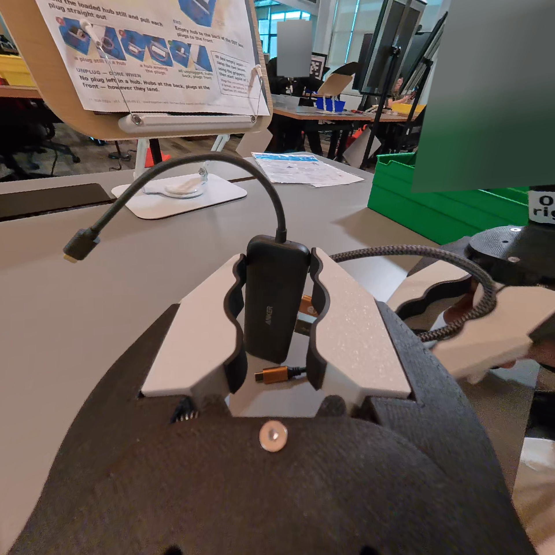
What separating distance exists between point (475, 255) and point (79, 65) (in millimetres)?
428

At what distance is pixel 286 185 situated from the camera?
0.572 m

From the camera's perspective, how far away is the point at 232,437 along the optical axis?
0.164 ft

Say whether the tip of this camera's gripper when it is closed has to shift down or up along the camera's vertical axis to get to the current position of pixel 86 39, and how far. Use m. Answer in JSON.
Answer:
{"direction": "up", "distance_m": 0.243}

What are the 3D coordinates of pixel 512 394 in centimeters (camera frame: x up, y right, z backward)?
(-10.5, 21.1, -20.9)

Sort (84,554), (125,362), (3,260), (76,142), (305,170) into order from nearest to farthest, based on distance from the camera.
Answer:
(84,554), (125,362), (3,260), (305,170), (76,142)

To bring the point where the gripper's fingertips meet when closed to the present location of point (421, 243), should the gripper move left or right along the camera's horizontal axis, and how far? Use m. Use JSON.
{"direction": "right", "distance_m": 0.254}

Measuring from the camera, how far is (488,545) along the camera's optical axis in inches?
1.47

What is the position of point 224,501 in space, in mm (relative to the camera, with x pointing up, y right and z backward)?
(-40, -9, -41)

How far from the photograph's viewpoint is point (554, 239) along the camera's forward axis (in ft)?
0.534

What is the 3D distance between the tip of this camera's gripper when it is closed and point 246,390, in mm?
116

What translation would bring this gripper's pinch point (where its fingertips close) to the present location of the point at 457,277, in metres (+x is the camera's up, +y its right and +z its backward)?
(-0.015, 0.128, -0.012)

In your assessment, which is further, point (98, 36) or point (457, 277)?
point (98, 36)

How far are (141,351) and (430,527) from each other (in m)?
0.079

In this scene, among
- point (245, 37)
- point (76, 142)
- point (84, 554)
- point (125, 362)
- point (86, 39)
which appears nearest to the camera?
point (84, 554)

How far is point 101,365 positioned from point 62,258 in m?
0.184

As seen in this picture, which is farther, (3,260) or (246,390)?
(3,260)

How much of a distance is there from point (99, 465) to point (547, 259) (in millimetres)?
242

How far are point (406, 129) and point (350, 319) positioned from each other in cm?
175.6

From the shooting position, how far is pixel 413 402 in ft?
0.200

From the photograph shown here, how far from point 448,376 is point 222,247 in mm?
314

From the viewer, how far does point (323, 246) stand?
0.373 meters

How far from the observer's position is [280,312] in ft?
0.516

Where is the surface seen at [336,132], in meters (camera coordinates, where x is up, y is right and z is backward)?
(1.871, 0.763, -3.004)

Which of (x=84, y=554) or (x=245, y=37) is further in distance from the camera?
(x=245, y=37)

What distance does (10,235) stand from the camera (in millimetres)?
314

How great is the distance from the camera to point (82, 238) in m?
0.131
